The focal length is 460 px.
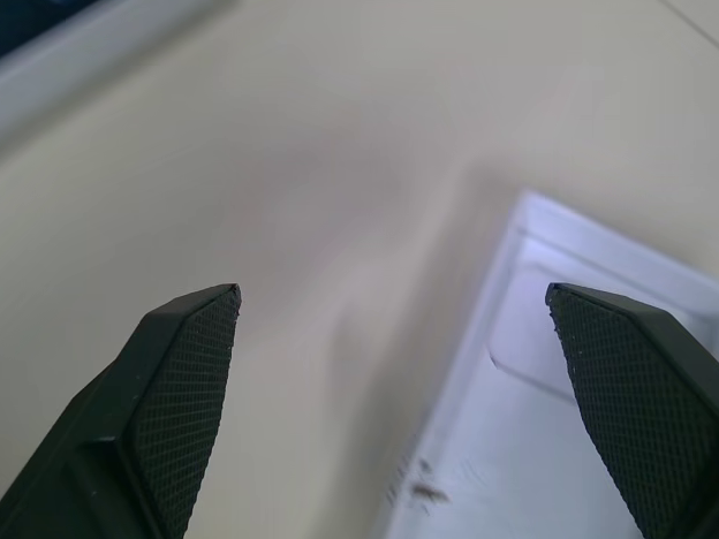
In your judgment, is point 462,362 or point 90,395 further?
point 462,362

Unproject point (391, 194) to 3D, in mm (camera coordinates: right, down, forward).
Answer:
(12, -29, 173)

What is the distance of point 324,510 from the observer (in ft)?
0.463

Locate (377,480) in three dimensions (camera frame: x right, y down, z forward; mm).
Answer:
(6, 68, 146)

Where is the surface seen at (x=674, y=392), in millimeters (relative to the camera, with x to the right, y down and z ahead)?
(44, 17, 64)

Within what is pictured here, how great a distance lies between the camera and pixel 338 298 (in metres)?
0.161

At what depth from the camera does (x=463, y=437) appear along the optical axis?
15.2 centimetres

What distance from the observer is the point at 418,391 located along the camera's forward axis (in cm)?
15.5

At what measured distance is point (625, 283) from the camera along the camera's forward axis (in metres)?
0.171

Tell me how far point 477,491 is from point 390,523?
0.030 metres

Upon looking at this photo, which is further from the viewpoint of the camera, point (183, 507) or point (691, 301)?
point (691, 301)

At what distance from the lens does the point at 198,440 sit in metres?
0.075

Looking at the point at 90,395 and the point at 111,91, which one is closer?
the point at 90,395

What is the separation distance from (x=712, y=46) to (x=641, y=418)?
0.223 meters

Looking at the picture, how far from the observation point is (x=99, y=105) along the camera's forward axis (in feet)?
0.541

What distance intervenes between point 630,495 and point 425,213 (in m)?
0.117

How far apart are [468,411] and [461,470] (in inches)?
0.74

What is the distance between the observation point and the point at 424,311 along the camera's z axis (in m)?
0.162

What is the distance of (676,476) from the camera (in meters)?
0.062

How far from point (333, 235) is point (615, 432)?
112 millimetres

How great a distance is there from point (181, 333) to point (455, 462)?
0.112 m
